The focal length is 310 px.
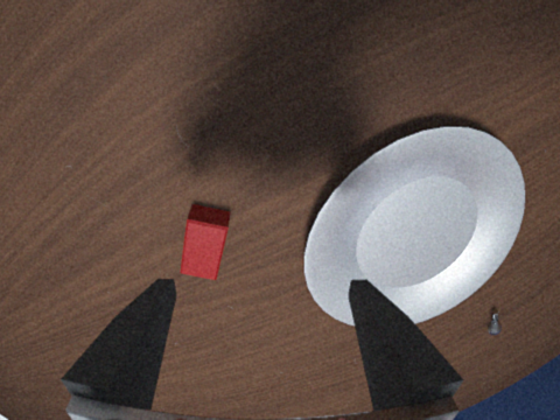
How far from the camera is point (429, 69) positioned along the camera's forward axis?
16.1 centimetres

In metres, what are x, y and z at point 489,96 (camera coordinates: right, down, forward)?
(0.143, -0.077, 0.170)

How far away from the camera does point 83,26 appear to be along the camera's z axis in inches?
5.20

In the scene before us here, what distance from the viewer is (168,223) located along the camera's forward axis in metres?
0.21

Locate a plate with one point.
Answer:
(418, 223)

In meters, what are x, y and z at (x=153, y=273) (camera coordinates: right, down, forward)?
(-0.101, 0.051, 0.233)

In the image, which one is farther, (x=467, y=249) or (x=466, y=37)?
(x=467, y=249)

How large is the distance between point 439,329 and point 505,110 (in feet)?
0.81

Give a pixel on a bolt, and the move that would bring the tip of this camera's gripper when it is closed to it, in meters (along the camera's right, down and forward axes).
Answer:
[495, 326], offset (0.272, 0.109, 0.179)

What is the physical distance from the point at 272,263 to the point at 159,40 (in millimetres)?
170

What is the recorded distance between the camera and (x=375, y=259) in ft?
0.77

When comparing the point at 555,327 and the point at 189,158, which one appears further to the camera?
the point at 555,327

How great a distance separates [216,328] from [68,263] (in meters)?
0.15

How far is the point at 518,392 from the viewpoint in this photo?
1.589 feet

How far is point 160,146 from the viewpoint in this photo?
178 mm

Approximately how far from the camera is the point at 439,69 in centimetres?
16.1

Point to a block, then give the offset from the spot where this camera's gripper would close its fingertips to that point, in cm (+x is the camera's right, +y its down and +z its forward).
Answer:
[204,242], offset (-4.0, -1.2, 6.9)

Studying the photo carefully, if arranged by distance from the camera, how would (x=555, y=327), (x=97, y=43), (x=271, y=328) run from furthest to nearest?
1. (x=555, y=327)
2. (x=271, y=328)
3. (x=97, y=43)

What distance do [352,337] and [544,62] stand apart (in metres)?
0.30

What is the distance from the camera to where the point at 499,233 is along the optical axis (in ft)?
0.72
